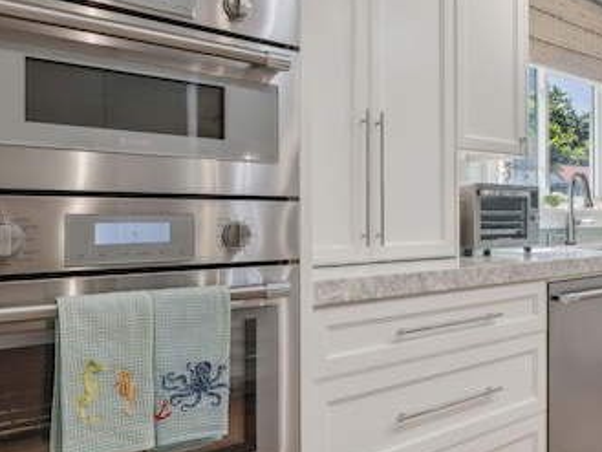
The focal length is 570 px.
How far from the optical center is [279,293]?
125 centimetres

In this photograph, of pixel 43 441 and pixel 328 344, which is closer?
pixel 43 441

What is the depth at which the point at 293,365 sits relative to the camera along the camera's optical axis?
51.1 inches

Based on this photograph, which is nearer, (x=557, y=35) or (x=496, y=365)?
(x=496, y=365)

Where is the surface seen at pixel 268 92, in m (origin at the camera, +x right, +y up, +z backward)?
(-0.06, 0.29, -1.26)

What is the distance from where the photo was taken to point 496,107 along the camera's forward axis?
7.19 ft

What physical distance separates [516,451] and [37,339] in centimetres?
155

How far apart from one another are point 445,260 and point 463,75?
2.27ft

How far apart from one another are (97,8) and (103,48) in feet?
0.23

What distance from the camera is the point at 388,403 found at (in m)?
1.55

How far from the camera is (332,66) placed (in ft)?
5.78

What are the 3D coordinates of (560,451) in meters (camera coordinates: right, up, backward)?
(0.96, -0.83, -1.98)

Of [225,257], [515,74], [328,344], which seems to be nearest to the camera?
[225,257]

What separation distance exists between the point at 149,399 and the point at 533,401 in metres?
1.39

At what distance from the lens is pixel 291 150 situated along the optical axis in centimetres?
129

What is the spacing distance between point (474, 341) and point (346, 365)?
50 cm

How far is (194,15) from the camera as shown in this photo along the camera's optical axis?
1.18 metres

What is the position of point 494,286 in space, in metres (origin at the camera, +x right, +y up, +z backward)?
(0.63, -0.20, -1.77)

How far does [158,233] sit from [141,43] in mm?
357

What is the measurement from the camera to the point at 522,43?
2.27 m

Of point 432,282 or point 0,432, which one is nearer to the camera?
point 0,432

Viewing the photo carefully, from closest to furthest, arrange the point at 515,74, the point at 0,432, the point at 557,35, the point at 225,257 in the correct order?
the point at 0,432 → the point at 225,257 → the point at 515,74 → the point at 557,35

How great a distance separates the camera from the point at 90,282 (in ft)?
3.50
